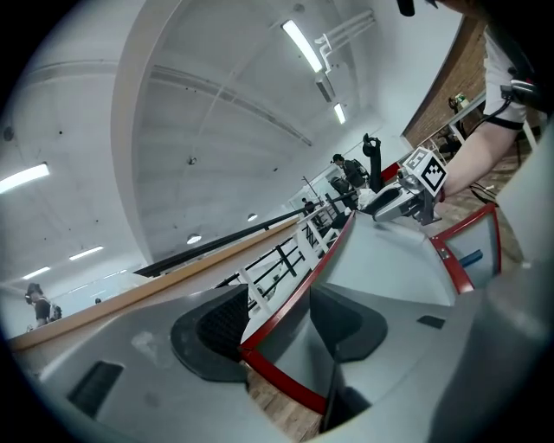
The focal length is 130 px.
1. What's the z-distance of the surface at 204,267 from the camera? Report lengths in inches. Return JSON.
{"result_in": 11.8}
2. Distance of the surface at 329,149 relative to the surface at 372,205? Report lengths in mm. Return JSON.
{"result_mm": 5823}
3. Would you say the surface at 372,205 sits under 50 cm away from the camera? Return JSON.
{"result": true}
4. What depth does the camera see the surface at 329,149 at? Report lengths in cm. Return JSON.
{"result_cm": 492.9}
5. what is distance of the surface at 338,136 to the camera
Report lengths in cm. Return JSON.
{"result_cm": 460.8}
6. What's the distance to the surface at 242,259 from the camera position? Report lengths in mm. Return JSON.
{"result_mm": 404}
